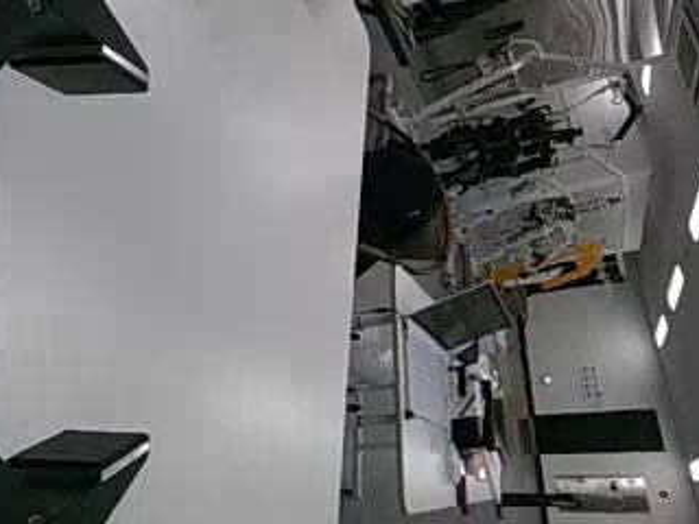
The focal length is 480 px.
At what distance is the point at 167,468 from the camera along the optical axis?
34.6cm

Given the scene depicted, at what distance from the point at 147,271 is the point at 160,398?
9.4 centimetres

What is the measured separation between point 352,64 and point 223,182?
0.494m

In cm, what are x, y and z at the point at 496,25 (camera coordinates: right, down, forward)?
(148.2, -238.4, 465.4)

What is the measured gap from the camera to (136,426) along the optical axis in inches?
12.97

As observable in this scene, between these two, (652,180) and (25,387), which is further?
(652,180)

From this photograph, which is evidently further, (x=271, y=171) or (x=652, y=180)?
(x=652, y=180)

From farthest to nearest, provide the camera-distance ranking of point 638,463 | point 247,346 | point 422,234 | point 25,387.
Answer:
point 638,463 > point 422,234 > point 247,346 > point 25,387

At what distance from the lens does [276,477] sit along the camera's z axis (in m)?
0.456

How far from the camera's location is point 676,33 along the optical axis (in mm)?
4691

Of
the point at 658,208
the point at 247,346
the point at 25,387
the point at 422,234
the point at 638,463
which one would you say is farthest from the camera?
the point at 638,463

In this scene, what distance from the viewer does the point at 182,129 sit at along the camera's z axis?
0.431 m

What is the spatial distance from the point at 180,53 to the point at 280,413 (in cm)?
36.1

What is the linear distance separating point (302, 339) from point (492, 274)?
6.549 meters

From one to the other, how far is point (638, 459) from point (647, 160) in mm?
5180

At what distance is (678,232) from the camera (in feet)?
19.190

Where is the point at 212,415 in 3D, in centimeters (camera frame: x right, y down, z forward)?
(-11.1, 12.7, 39.6)

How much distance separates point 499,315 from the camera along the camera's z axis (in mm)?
1327

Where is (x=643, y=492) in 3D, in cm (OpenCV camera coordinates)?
(503.6, 396.0, 780.9)

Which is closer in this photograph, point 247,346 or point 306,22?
point 247,346

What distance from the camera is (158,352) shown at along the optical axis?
0.358 m

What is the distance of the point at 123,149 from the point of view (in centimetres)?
36.5

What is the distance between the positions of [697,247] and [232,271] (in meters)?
6.304
